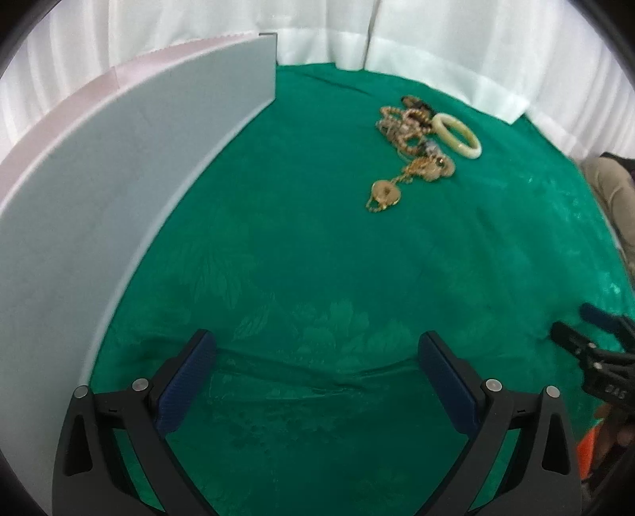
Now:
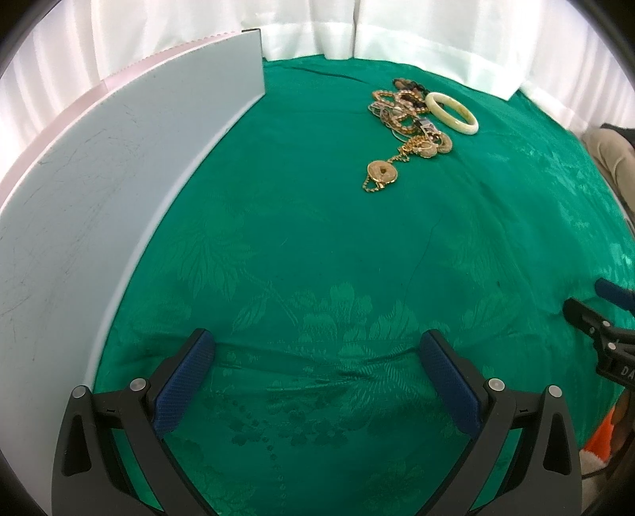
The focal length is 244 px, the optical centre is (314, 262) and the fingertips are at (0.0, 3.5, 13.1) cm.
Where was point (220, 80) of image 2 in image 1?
[233, 83]
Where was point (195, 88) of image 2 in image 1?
[208, 90]
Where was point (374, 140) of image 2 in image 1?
[379, 159]
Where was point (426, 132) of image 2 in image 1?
[430, 155]
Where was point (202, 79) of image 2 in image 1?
[216, 81]
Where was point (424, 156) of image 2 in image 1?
[426, 179]
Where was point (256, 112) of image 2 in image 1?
[264, 118]
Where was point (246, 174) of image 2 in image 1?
[253, 183]
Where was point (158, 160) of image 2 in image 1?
[166, 161]
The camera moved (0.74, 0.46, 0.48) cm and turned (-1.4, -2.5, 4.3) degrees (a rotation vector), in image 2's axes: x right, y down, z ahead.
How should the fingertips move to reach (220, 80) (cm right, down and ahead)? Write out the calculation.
Match in image 1: (233, 83)
Lens distortion: too large to triangulate
Depth by eye: about 16.8 cm
Right of the camera: about -8.8 cm
Down from the camera: about -17.0 cm
Offset = (right, down, depth) - fingertips = (-8.8, -17.0, 16.8) - (0.0, 3.5, 13.1) = (-8.8, -20.5, 3.7) cm
Would closing now pinch that exact spot? no
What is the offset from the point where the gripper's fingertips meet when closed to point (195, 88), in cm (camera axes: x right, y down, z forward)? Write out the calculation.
Match in image 1: (208, 90)
Lens distortion: too large to triangulate
Depth by eye: about 14.2 cm
Right of the camera: about -9.7 cm
Down from the camera: about -14.0 cm
Offset = (right, down, depth) - fingertips = (-9.7, -14.0, 14.2) - (0.0, 3.5, 13.1) = (-9.7, -17.5, 1.1) cm
Would closing now pinch that exact spot? no
